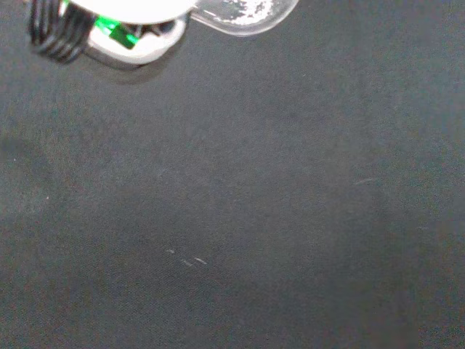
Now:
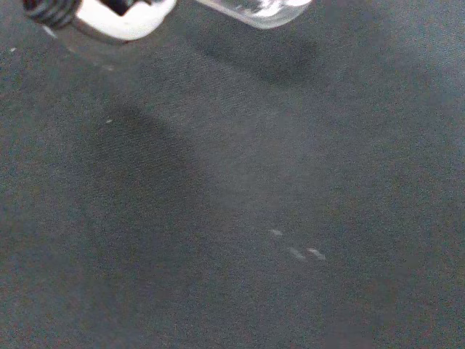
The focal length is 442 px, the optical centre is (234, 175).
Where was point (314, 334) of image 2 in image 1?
[203, 316]
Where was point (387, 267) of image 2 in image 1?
[253, 263]
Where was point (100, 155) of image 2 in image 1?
[46, 221]
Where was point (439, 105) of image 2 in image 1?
[288, 142]
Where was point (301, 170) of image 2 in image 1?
[188, 207]
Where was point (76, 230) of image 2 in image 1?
[36, 274]
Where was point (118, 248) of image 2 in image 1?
[65, 281]
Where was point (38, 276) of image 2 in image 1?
[15, 307]
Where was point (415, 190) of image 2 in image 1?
[271, 206]
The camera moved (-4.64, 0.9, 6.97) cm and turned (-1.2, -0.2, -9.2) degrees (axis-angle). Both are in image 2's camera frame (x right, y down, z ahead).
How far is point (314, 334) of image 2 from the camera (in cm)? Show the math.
Match in image 1: (203, 316)
Lens distortion: small
With the camera's turn undone = (203, 316) rotated by (1.2, 0.2, 9.2) degrees = (183, 299)
Shift in x = 183 - 314 = -131 px
Pixels from centre = 183 - 234 = -51 px
Depth = (focal length * move right - pixels from centre * move ahead) / shift = (442 * (-4.64) - (-51) * 6.97) / (-131) = (-2050.88 - (-355.47)) / (-131) = -1695.41 / (-131) = 12.9 cm
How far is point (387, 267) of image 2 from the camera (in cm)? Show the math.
Match in image 1: (253, 263)
Lens distortion: small
With the camera's turn undone = (253, 263) rotated by (1.2, 0.2, 9.2) degrees = (241, 255)
Shift in x = 241 - 387 = -146 px
Pixels from centre = 241 - 234 = 7 px
Depth = (focal length * move right - pixels from centre * move ahead) / shift = (442 * (-4.64) - 7 * 6.97) / (-146) = (-2050.88 - 48.79) / (-146) = -2099.67 / (-146) = 14.4 cm
